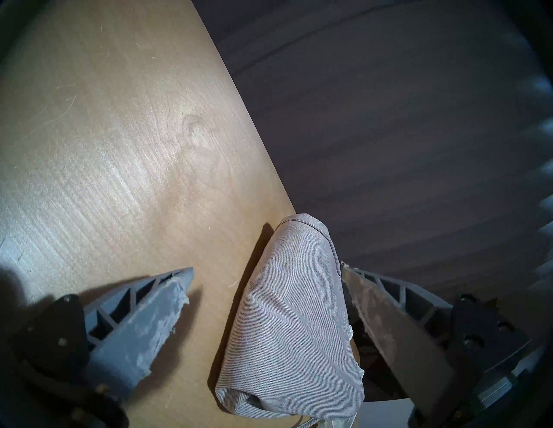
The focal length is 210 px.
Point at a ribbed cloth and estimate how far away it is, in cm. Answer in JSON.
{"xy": [288, 363], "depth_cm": 17.9}
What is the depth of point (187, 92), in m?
0.24
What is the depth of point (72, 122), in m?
0.11
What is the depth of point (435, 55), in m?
0.61
